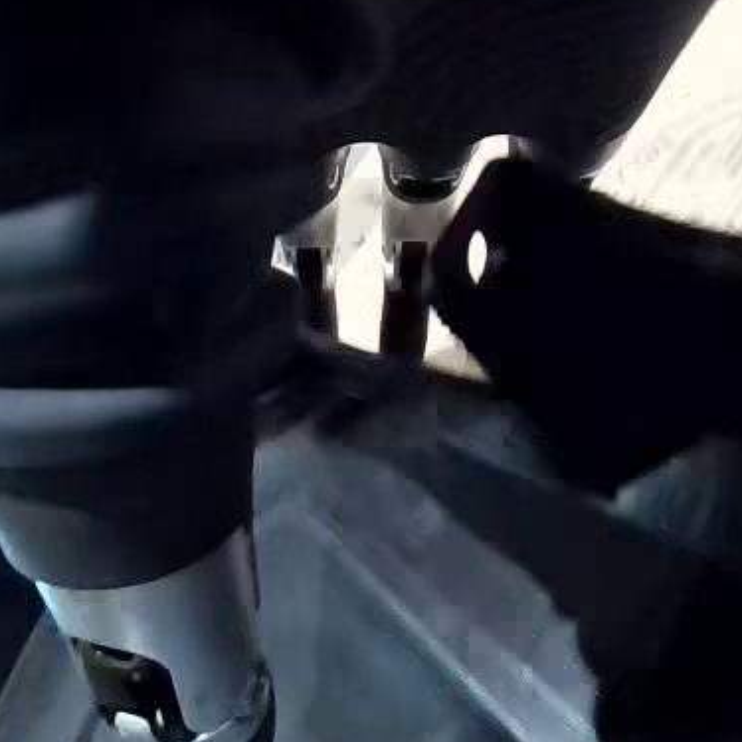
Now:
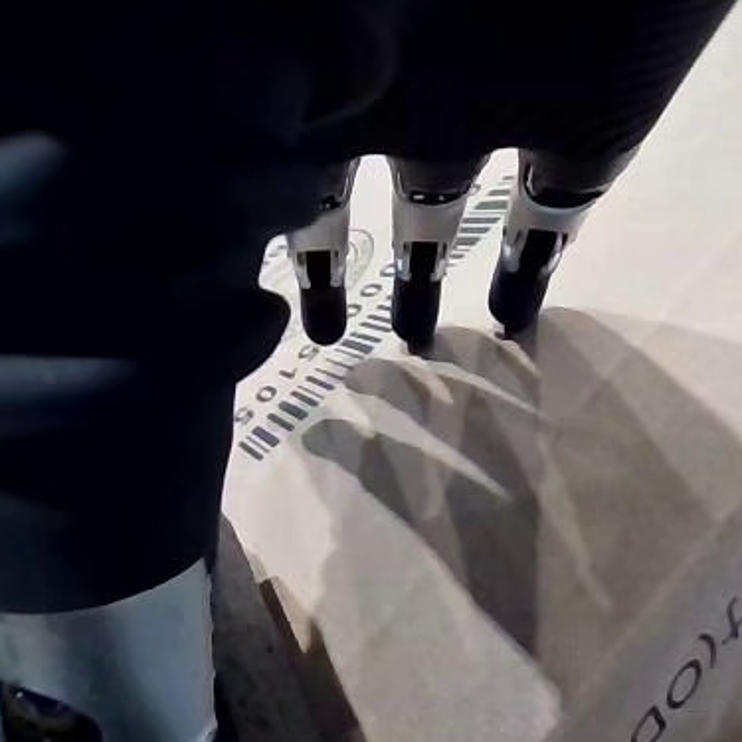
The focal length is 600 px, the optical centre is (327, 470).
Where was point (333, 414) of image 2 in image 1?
out of view
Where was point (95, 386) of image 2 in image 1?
on the gripper
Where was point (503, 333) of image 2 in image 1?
out of view
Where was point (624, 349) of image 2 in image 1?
out of view
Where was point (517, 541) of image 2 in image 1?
out of view
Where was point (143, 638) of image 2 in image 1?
on the gripper
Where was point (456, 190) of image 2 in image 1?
on the gripper
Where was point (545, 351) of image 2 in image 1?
out of view
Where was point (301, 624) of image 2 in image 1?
out of view
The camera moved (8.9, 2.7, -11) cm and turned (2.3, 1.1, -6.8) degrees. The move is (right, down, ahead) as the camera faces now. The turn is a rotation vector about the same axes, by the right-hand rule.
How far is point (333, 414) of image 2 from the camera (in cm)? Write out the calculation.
Same point in image 1: out of view, so can't triangulate
Estimated depth ~ 15.8 cm
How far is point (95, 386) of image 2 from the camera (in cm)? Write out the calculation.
Same point in image 1: it moves with the camera, so can't triangulate
Estimated depth ~ 4.9 cm
